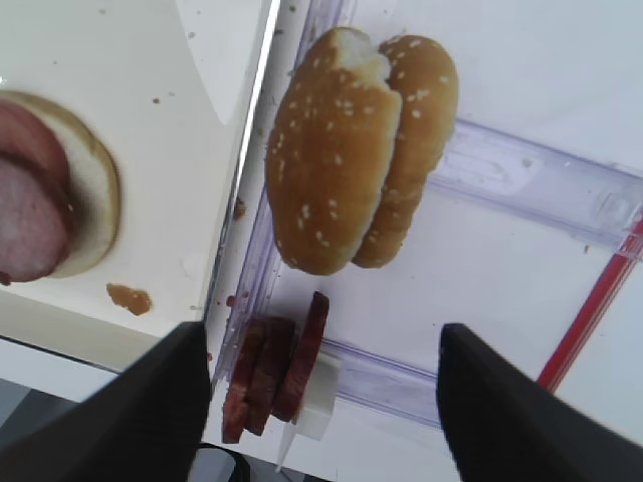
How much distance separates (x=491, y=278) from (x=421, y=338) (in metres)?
0.05

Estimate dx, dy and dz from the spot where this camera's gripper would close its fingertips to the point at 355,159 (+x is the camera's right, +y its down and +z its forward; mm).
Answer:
(8, -51, 11)

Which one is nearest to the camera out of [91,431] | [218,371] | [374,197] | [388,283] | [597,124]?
[91,431]

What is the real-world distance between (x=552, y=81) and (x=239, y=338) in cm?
18.2

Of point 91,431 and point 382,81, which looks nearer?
point 91,431

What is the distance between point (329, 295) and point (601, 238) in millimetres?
134

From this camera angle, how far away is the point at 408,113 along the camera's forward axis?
145mm

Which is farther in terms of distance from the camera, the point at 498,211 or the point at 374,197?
the point at 498,211

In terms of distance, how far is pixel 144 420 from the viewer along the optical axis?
82mm

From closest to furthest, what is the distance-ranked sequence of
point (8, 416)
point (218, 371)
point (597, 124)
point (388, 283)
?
point (597, 124)
point (388, 283)
point (218, 371)
point (8, 416)

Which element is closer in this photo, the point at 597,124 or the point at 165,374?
the point at 165,374

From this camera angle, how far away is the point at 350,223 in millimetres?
136

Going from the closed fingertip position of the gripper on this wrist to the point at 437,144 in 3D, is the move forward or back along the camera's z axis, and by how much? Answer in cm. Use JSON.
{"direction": "forward", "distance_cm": 2.8}

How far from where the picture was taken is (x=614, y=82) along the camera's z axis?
0.672 feet

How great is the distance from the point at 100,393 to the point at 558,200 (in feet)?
0.68

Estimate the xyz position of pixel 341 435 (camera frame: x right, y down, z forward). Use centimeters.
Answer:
(1.0, 12.6, 29.8)

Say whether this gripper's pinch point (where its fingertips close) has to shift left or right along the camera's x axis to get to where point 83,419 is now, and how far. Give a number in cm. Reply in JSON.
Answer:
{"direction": "left", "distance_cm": 3.7}

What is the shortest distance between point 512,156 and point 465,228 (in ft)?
0.13

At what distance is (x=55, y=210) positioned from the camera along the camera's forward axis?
21.5 cm

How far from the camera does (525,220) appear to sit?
23.2cm

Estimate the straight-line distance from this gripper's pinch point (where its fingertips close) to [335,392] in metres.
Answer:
0.14

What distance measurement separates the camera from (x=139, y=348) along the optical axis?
10.76 inches

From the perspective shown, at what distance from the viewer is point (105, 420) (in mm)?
76

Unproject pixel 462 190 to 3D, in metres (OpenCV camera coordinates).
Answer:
(0.065, -0.017, 0.229)

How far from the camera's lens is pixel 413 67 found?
0.15 metres

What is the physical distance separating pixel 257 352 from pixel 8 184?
13.0 cm

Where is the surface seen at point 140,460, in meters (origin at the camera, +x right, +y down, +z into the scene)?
(-0.030, 0.038, 0.080)
